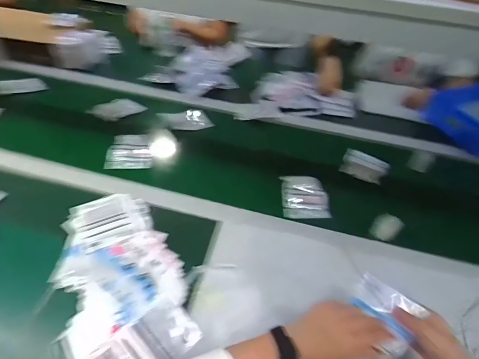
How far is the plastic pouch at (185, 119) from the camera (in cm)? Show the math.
Opposite edges: (156, 114), (214, 125)
Physical size ≈ 19.1 cm
Size in the image = √((214 − 156)² + (125 − 114)²) = 59 px
Focal length ≈ 310 px
Distance = focal length × physical size ÷ size in the image = 310 × 19.1 ÷ 59 = 100.4 cm
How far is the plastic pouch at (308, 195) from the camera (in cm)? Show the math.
Opposite edges: (281, 197), (328, 197)
Physical size ≈ 11.9 cm
Size in the image = 328 − 281 = 47 px
Distance = focal length × physical size ÷ size in the image = 310 × 11.9 ÷ 47 = 78.5 cm
